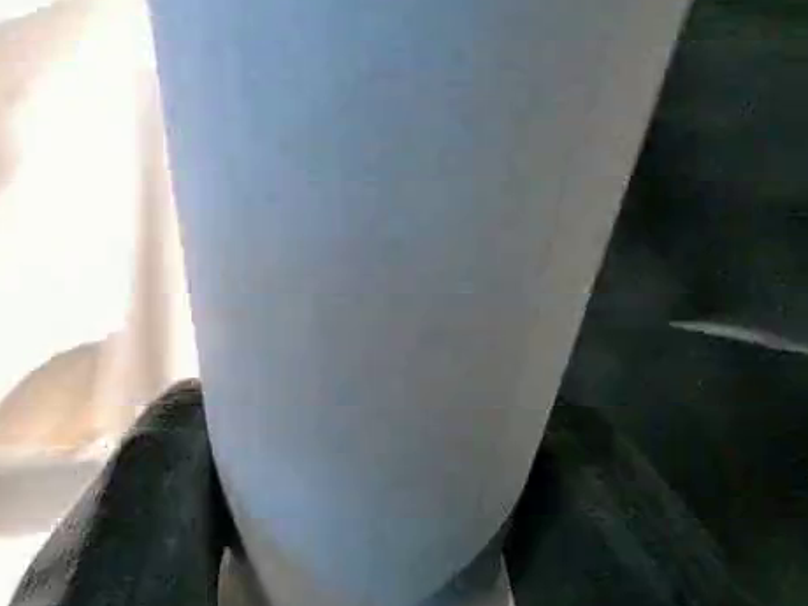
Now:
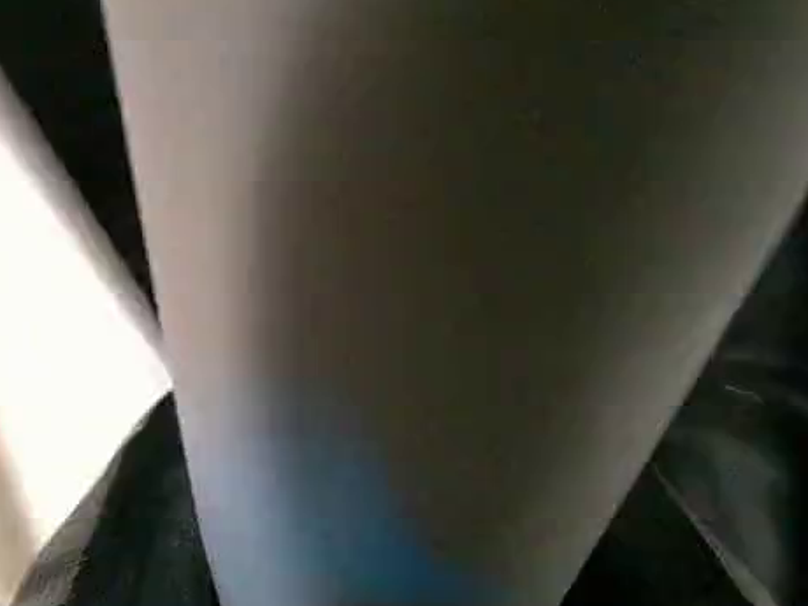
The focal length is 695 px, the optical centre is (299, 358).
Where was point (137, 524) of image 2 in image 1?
on the gripper
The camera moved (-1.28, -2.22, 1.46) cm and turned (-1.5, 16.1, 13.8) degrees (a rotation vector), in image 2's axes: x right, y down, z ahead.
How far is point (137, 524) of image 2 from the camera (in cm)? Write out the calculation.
Match in image 1: it moves with the camera, so can't triangulate
Depth by eye: about 7.3 cm
